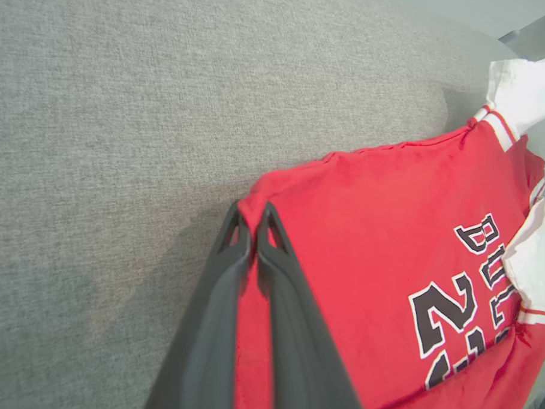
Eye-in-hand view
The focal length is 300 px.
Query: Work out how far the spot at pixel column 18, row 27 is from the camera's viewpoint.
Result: 0.114m.
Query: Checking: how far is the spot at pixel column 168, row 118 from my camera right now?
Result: 0.143m.
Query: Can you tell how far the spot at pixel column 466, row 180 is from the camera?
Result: 0.269m.
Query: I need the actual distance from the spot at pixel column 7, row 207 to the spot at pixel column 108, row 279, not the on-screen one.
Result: 0.048m.
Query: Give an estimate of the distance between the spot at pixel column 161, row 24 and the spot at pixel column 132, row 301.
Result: 0.148m.
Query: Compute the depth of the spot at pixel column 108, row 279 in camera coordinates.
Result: 0.116m.
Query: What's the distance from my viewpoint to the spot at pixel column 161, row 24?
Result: 0.154m.
